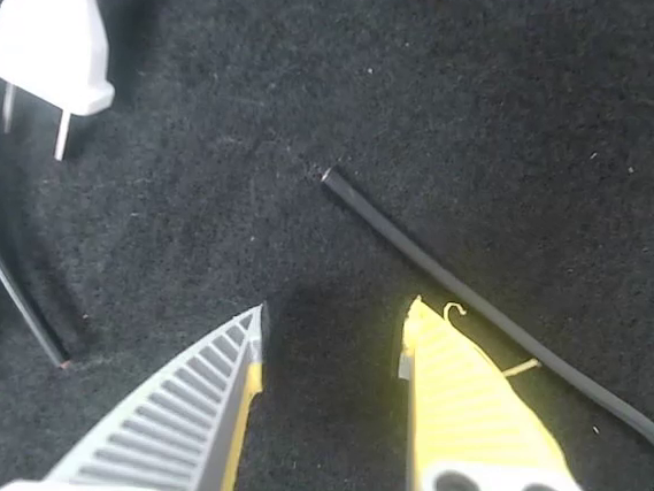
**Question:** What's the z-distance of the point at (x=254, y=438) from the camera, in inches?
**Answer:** 5.4 inches

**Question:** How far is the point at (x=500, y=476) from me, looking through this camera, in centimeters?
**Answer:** 7.5 centimeters

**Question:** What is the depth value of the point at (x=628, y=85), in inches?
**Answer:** 5.3 inches

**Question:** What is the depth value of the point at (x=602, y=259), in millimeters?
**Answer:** 141 millimeters

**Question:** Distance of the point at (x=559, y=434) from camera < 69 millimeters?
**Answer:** no

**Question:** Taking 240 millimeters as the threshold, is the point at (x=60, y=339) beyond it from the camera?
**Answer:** no

